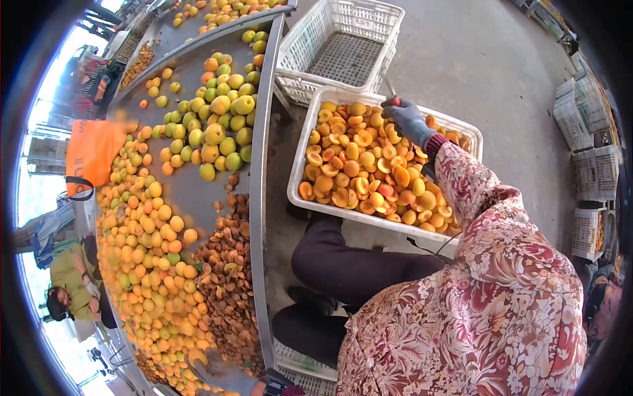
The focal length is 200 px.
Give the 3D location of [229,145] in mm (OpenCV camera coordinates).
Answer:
(-203, -141, 386)

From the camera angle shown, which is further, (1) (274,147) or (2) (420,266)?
(1) (274,147)

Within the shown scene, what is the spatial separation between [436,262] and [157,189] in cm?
71.9

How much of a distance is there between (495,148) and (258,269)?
1.05 metres

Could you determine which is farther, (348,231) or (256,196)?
(348,231)

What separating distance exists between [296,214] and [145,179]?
1.825 ft

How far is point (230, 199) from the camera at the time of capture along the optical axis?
0.40 metres

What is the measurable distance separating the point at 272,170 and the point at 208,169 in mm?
399

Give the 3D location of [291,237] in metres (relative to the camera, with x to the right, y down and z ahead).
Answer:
(-0.125, 0.102, 0.773)

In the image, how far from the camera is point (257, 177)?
13.89 inches

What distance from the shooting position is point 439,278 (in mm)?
190

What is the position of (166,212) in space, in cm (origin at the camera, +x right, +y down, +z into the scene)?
(-43.5, 0.5, 43.8)

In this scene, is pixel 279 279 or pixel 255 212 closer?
pixel 255 212

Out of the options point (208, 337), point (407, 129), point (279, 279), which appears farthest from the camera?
point (279, 279)

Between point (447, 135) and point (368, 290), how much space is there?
463mm

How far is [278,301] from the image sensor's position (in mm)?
821

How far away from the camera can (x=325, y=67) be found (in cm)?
74.6

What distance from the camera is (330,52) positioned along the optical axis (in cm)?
73.5

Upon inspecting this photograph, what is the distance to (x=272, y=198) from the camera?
789 mm

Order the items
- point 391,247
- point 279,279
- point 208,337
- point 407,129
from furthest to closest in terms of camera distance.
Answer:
point 279,279, point 391,247, point 208,337, point 407,129

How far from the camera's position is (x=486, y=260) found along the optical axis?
0.13 meters

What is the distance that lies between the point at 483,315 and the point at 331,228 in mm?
396

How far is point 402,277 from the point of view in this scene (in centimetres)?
35.1
